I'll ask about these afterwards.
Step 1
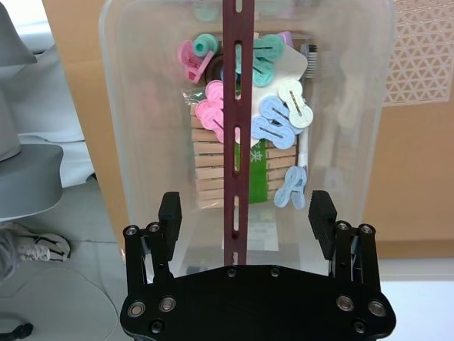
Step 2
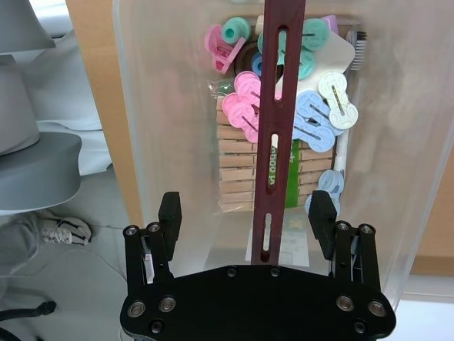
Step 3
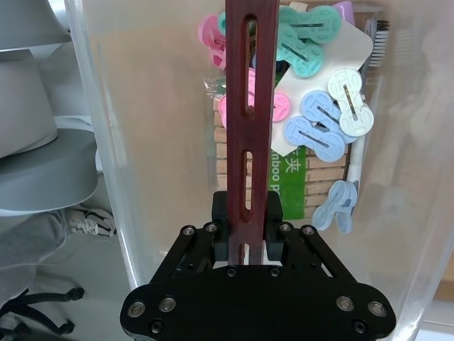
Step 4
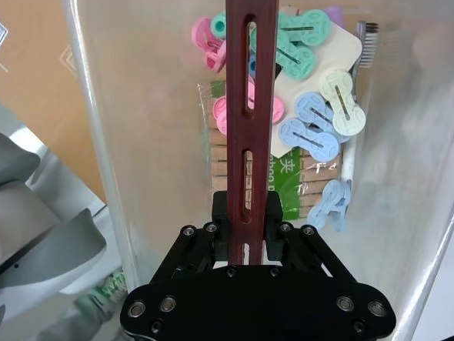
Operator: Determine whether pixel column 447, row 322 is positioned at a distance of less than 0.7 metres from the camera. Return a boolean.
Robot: true
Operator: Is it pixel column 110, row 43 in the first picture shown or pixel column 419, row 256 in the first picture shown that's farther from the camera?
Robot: pixel column 419, row 256 in the first picture shown
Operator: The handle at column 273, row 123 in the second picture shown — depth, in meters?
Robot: 0.151 metres
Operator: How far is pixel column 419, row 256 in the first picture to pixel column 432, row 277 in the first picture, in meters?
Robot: 0.031 metres
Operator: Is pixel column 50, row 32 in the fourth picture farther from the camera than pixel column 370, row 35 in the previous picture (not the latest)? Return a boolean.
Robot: true
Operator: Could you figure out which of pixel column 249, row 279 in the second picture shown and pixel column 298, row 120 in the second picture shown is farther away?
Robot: pixel column 298, row 120 in the second picture shown
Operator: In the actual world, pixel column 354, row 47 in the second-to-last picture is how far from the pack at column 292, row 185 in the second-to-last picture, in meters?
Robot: 0.124 metres
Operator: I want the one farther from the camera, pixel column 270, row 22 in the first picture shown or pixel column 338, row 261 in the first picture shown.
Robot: pixel column 270, row 22 in the first picture shown
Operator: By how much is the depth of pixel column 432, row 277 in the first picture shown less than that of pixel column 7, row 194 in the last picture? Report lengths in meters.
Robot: 0.114 metres
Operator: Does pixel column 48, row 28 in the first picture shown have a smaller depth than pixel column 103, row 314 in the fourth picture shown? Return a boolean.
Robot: true
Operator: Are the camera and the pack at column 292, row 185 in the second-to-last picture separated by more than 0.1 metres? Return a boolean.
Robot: true
